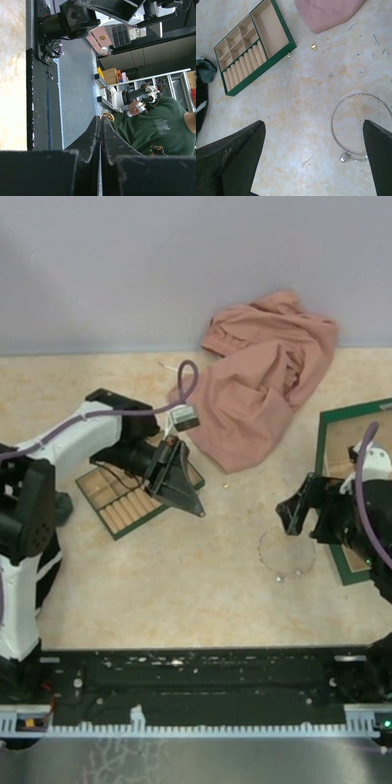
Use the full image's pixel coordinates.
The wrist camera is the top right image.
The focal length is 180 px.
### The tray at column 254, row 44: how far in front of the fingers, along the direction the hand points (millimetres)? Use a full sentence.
The tray at column 254, row 44 lies ahead of the gripper tips, along the gripper axis, by 286 millimetres.

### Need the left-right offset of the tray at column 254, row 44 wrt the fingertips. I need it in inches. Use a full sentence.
The lateral offset of the tray at column 254, row 44 from the gripper fingertips is 5.8 inches left.

